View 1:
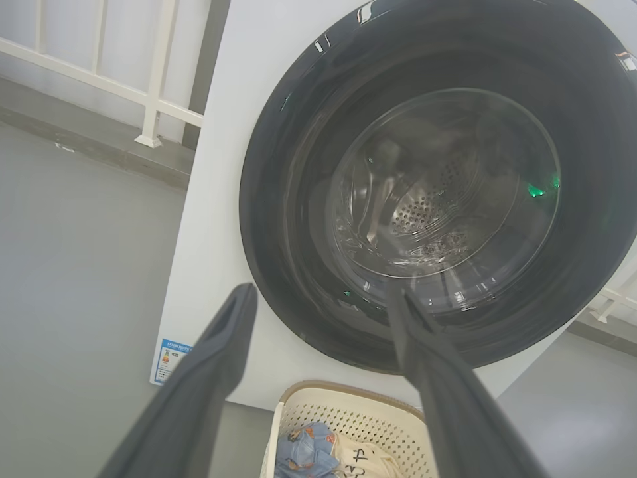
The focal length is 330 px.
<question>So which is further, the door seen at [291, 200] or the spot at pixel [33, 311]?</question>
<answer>the spot at pixel [33, 311]</answer>
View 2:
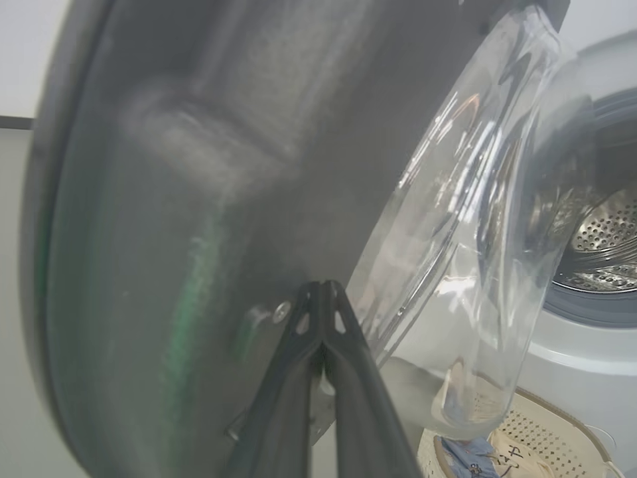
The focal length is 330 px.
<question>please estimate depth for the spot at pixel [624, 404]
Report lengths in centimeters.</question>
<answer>48.1 centimeters</answer>
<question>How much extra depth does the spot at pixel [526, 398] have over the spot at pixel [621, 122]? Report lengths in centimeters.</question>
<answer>18.0 centimeters</answer>
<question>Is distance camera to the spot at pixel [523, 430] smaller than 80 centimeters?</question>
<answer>yes</answer>
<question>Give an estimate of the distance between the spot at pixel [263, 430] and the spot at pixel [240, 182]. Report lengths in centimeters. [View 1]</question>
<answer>44.3 centimeters</answer>
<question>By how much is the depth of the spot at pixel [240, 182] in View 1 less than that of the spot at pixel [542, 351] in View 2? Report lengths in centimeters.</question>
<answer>16.6 centimeters</answer>
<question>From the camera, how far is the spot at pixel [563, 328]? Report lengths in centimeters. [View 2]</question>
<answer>49.6 centimeters</answer>
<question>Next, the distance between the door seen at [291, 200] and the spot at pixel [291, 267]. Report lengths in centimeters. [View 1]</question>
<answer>8.6 centimeters</answer>
